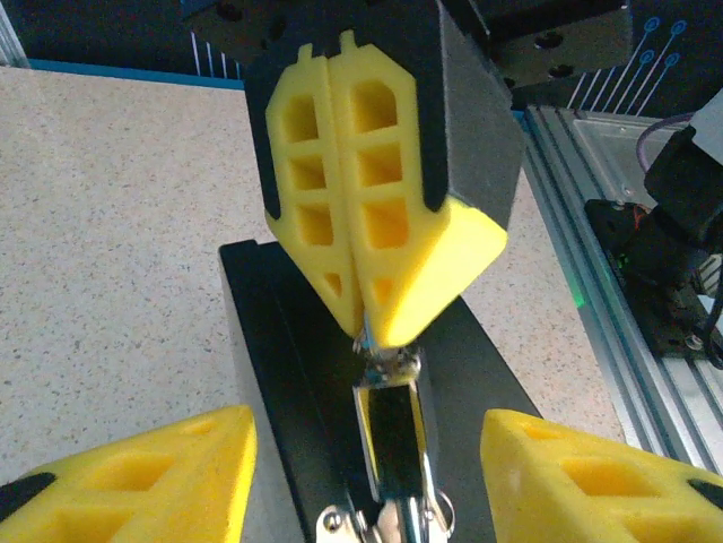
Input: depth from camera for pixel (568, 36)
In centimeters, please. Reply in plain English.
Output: 10.4 centimeters or so.
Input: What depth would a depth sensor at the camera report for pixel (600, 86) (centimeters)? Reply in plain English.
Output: The camera is 61.4 centimeters from pixel (600, 86).
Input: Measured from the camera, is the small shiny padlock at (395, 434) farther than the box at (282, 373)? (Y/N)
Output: N.
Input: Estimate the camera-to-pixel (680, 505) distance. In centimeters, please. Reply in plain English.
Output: It's 5.7 centimeters away.
